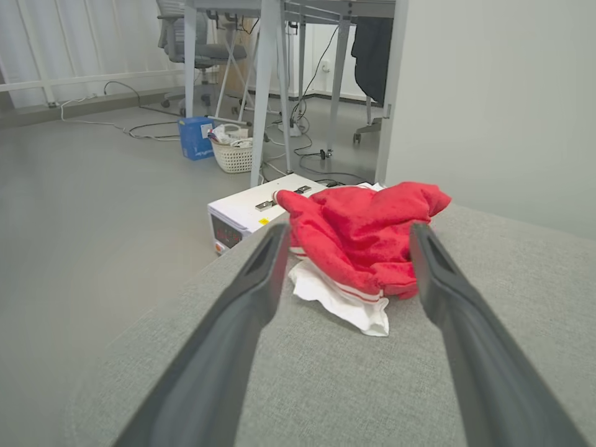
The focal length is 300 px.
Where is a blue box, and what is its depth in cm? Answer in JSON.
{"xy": [194, 126], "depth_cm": 150.9}
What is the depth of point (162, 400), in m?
0.053
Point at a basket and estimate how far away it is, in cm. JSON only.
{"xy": [233, 157], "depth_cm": 141.6}
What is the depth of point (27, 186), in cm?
132.7
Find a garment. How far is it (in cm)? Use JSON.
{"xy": [374, 27], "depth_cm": 163.5}
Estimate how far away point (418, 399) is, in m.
0.221
